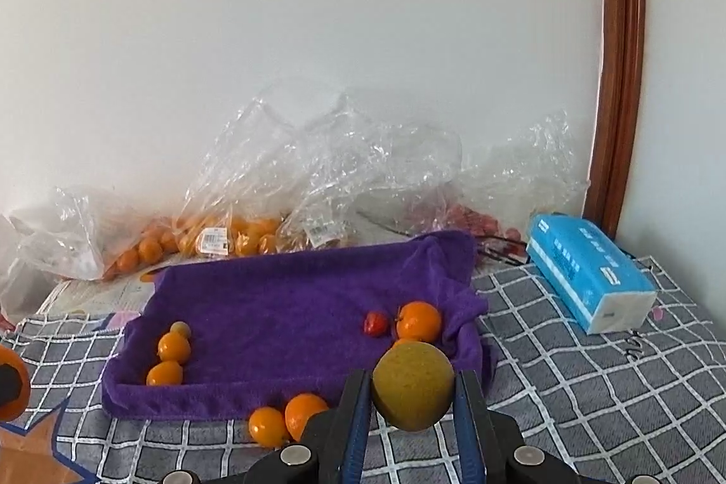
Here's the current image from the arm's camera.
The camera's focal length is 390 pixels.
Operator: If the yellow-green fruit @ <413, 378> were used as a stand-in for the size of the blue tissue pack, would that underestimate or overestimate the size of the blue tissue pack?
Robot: underestimate
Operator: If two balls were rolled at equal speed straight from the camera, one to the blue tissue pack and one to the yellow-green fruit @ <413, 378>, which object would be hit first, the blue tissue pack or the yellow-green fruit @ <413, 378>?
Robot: the yellow-green fruit
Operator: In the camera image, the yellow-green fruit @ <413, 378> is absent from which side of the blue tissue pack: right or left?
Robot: right
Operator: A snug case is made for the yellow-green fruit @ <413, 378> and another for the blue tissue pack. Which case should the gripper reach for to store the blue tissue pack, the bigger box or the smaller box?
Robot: the bigger box
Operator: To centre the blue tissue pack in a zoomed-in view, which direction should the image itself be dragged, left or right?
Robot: left
